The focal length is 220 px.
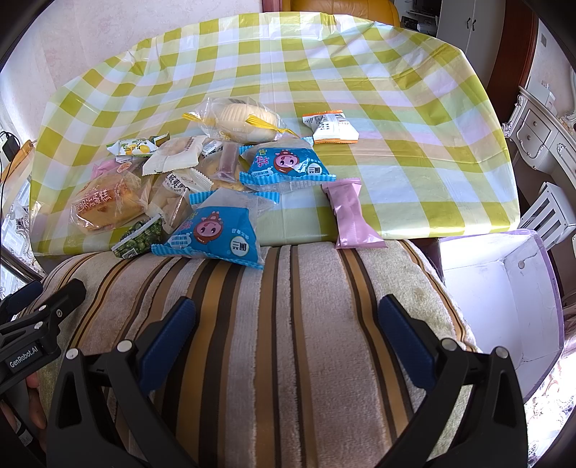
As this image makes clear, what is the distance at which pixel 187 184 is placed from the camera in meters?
0.178

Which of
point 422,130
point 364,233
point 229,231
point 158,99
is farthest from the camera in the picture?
point 158,99

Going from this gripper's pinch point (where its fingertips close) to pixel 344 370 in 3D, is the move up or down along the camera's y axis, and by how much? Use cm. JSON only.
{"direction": "down", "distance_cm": 1.9}

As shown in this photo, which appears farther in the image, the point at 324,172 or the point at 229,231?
the point at 324,172

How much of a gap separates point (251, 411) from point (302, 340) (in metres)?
0.039

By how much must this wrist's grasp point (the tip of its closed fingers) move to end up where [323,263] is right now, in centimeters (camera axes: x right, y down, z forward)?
(2.2, -2.0, 0.9)

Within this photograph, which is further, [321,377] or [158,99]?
[158,99]

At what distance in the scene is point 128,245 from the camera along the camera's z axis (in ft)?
0.481

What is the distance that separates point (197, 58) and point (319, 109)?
410 mm

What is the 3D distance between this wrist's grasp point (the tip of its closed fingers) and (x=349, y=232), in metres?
0.068

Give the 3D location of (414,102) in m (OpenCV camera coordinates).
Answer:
(0.242, -0.257, 0.313)

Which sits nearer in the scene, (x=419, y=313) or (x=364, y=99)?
(x=419, y=313)

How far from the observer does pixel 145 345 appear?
62 mm

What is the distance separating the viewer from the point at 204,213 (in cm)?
14.7

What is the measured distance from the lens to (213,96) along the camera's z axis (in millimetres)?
354

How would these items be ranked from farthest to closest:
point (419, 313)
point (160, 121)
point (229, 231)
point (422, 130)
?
1. point (160, 121)
2. point (422, 130)
3. point (229, 231)
4. point (419, 313)

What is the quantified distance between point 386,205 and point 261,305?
160 mm

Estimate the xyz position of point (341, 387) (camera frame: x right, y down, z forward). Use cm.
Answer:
(2.2, 6.0, 7.2)

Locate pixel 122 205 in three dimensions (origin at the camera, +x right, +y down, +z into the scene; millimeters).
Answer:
(-163, -31, 174)

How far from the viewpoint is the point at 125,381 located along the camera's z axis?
4.3 centimetres

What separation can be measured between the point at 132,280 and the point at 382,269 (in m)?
0.167

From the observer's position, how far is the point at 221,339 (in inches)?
3.64

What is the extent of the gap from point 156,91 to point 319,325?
60.5 centimetres

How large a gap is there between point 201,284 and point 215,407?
0.236 ft

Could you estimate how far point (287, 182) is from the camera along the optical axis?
182 mm

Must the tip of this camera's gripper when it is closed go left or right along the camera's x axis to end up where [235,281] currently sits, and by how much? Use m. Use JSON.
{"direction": "left", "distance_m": 0.031}

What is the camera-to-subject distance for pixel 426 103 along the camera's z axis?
0.976ft
